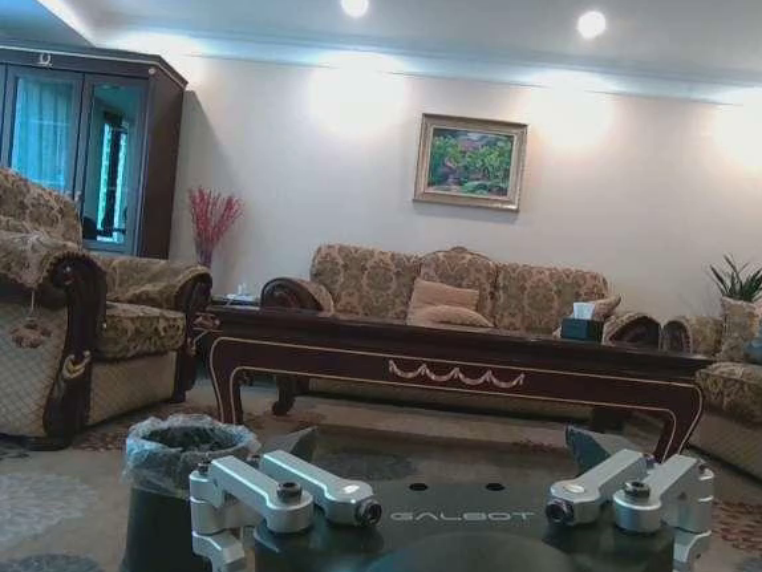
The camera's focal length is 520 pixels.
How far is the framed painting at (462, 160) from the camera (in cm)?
386.1
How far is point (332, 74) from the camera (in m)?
3.882
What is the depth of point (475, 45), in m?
3.780
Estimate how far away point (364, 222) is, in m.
3.883
